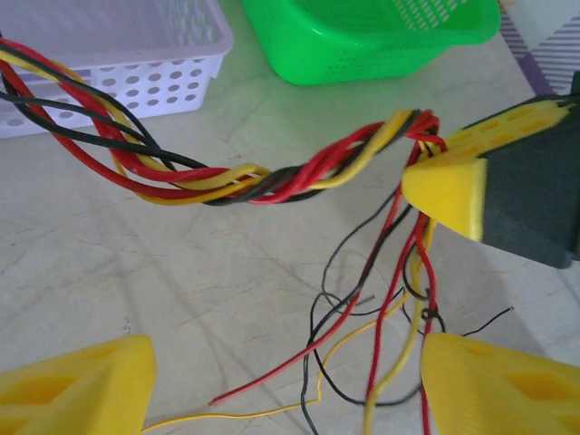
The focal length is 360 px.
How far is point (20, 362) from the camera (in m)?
0.21
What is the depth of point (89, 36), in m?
0.29
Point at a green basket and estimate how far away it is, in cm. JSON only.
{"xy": [317, 41], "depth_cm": 26.8}
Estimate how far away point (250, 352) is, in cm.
25.4
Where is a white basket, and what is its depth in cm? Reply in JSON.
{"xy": [151, 53], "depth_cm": 21.6}
